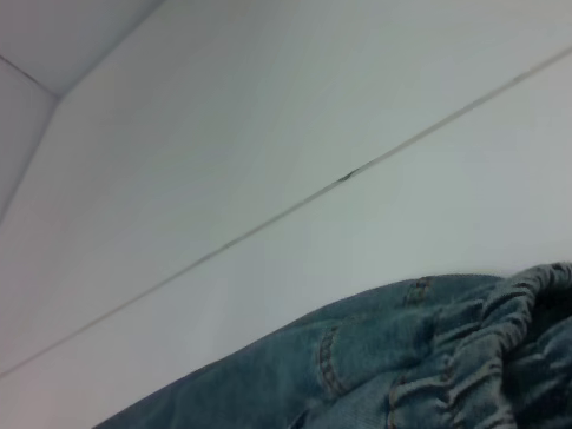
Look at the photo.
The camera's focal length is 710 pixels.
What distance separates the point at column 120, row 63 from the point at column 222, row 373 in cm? 77.9 cm
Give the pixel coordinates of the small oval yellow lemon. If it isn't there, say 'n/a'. n/a
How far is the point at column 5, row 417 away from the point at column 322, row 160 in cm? 38.0 cm
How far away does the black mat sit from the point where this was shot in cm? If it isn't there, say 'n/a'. n/a
